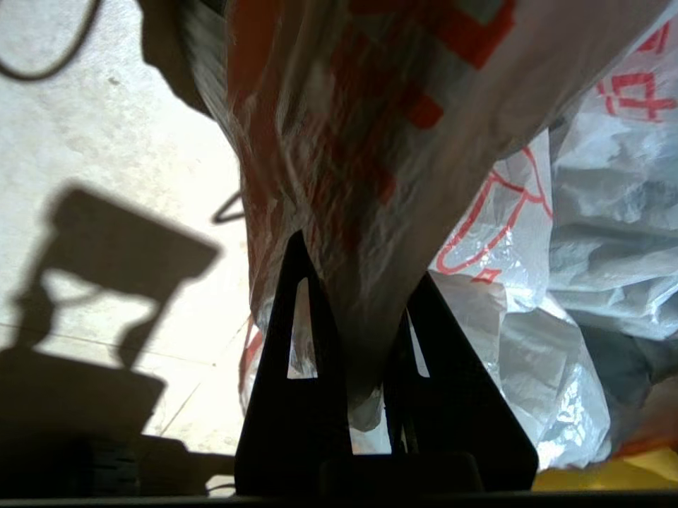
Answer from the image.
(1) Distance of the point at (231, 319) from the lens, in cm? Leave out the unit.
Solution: 52.1
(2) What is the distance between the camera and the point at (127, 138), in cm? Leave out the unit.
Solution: 36.0
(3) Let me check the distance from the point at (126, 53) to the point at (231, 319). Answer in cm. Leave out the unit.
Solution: 29.6
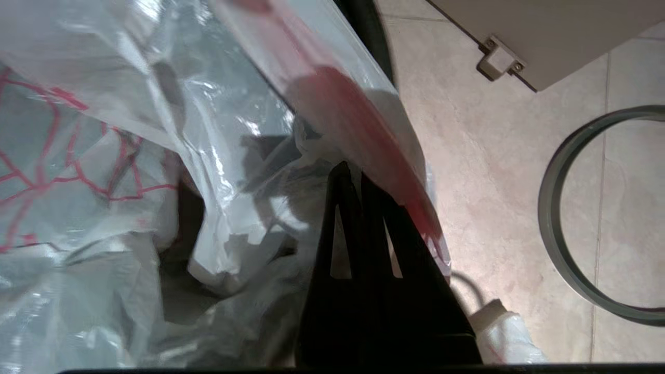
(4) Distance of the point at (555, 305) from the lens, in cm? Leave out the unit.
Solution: 39.0
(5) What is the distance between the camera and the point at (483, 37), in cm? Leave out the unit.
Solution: 38.9
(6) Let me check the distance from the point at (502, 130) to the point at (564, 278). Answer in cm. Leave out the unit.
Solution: 19.3
